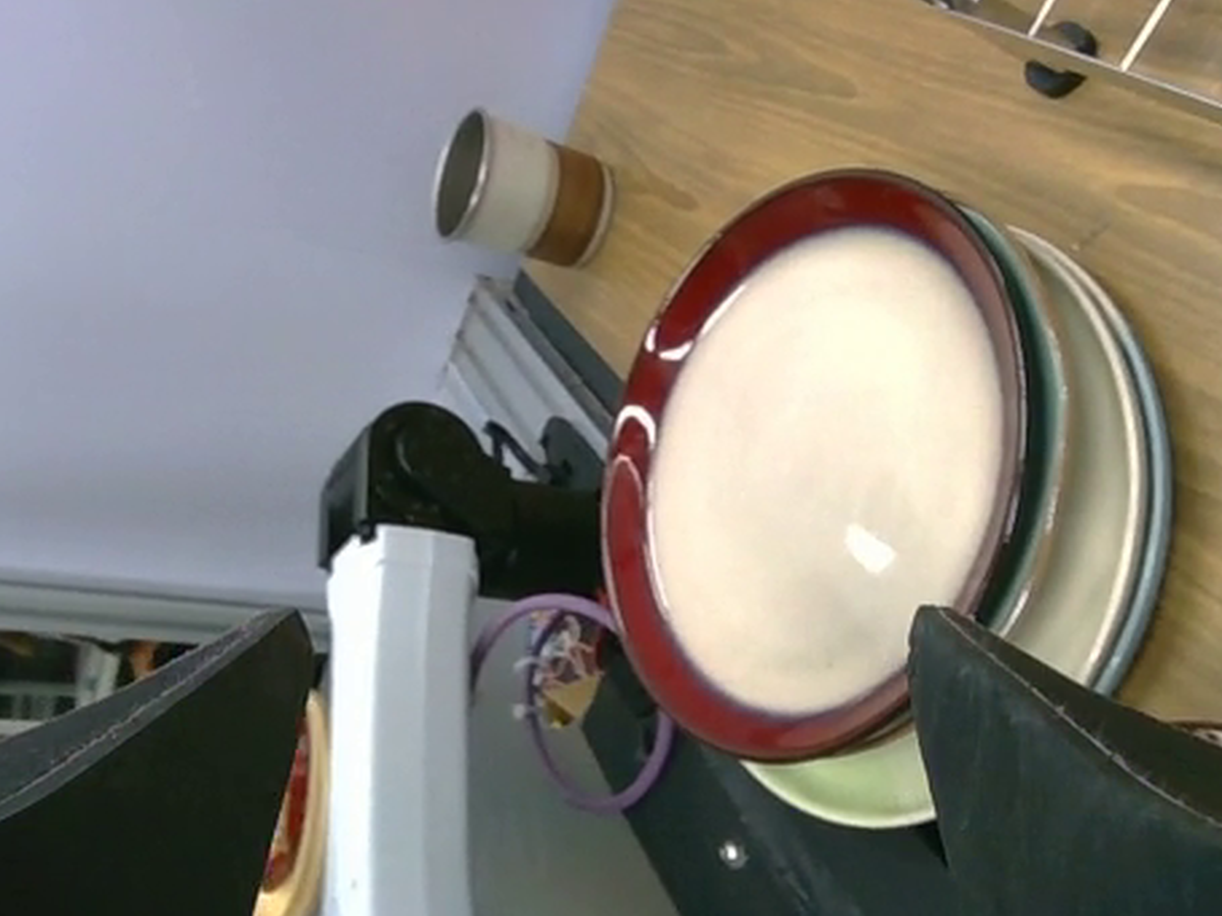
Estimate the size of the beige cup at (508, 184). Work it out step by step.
Physical size ≈ 10.2 cm
Edge pixels: (440, 168), (610, 209)
Size in the image = √((610 - 440)² + (209 - 168)²) = 175 px
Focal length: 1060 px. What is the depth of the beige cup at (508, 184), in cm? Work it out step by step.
Depth = focal length × physical size / size in the image = 1060 × 10.2 / 175 = 61.8 cm
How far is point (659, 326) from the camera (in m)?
0.429
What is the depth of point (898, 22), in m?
0.428
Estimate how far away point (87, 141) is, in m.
0.624
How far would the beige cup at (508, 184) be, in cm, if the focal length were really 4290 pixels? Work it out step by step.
Depth = focal length × physical size / size in the image = 4290 × 10.2 / 175 = 250.0 cm
